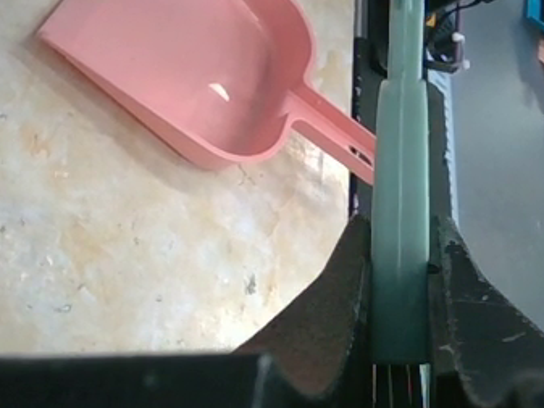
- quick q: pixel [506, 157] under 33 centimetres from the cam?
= No.
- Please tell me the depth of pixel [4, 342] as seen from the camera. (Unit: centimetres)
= 28.9
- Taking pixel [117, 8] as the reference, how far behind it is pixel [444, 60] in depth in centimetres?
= 24.0
